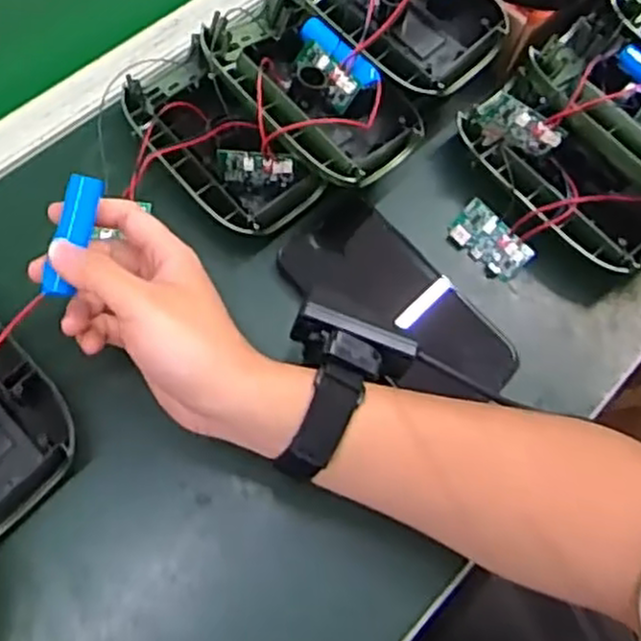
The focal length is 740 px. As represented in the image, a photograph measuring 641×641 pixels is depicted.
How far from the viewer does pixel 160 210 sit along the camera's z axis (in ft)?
1.734

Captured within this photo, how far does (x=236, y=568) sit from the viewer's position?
456 millimetres

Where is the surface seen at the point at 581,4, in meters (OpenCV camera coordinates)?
(0.196, -0.240, 0.527)

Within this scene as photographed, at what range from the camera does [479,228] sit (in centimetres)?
52.0

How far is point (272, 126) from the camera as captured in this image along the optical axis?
46.6 cm

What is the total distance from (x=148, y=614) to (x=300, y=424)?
143 mm

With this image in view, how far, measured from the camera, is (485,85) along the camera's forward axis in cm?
56.2

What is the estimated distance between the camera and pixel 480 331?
0.498 m

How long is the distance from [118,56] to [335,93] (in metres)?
0.196

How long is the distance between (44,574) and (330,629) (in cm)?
16.2

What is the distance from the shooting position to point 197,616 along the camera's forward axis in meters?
0.448

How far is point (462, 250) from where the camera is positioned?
20.75 inches

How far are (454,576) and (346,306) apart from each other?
0.523ft

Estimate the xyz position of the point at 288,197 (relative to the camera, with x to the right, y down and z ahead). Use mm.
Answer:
(-23, -89, 503)

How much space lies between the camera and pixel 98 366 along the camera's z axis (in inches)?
19.04

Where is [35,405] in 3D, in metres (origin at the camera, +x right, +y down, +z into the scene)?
(-0.168, 0.044, 0.446)
